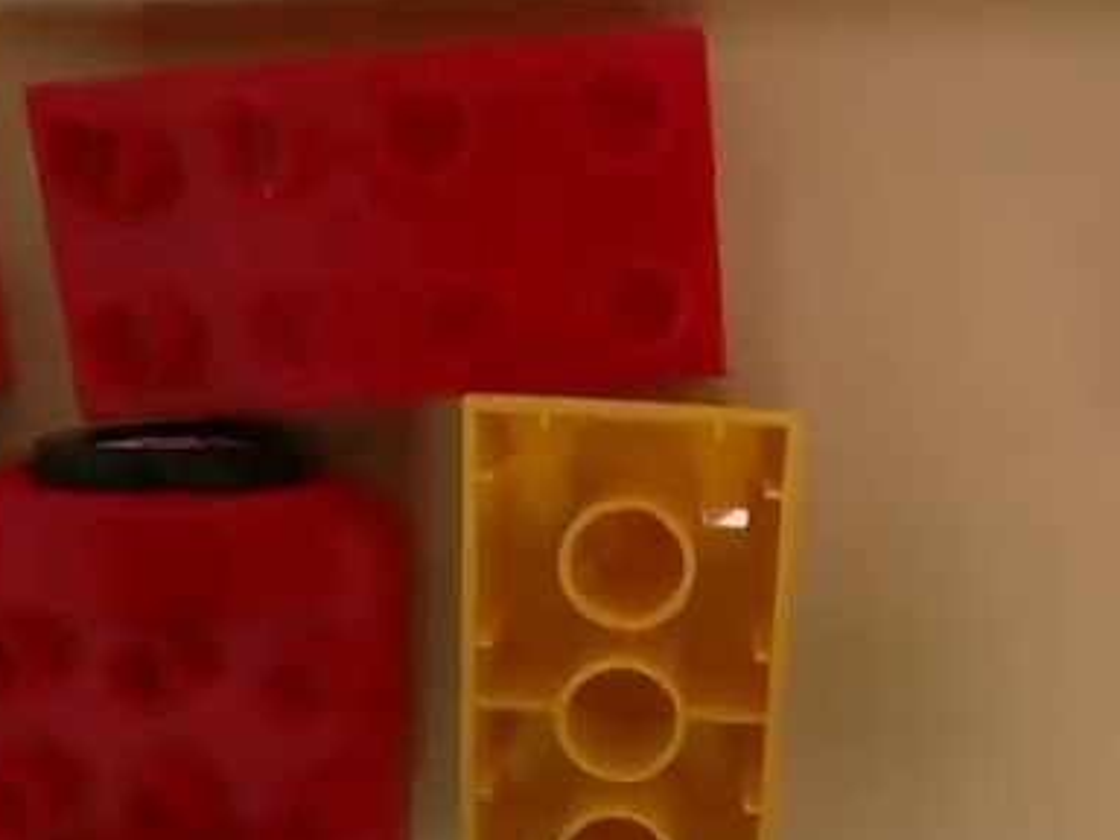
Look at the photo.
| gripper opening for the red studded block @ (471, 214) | 3 cm |
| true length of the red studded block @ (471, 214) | 6 cm |
